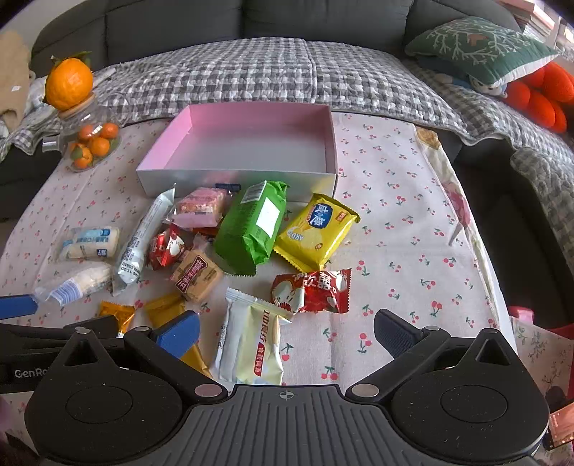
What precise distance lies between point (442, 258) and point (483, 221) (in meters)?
0.385

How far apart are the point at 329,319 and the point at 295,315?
0.101ft

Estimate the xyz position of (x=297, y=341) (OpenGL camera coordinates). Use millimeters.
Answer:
(8, -80, -219)

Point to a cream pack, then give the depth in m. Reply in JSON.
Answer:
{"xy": [250, 344], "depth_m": 0.201}

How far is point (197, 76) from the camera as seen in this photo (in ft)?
1.410

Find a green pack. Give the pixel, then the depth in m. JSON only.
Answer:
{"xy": [253, 225], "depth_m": 0.231}

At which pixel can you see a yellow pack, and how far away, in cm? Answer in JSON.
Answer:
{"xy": [316, 233], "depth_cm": 26.1}

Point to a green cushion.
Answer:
(477, 47)

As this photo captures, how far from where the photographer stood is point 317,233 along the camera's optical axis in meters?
0.261

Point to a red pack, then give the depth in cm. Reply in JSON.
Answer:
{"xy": [312, 292], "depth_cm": 22.2}

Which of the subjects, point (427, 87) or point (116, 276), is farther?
point (427, 87)

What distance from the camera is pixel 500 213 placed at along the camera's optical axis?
1.553 ft

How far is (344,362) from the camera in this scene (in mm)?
207

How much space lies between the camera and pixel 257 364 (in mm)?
195

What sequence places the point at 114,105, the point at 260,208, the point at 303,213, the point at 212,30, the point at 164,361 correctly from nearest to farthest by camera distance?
the point at 164,361 < the point at 260,208 < the point at 303,213 < the point at 114,105 < the point at 212,30

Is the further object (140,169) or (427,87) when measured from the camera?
(427,87)

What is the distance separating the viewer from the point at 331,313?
23.5cm

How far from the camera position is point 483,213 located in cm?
51.4

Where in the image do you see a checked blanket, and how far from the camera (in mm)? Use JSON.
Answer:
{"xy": [250, 82], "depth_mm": 426}

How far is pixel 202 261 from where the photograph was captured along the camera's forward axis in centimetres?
22.6

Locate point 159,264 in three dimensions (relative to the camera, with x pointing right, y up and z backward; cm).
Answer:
(-13.4, -1.7, -25.7)

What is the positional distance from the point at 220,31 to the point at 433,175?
0.836m

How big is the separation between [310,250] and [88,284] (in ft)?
0.738
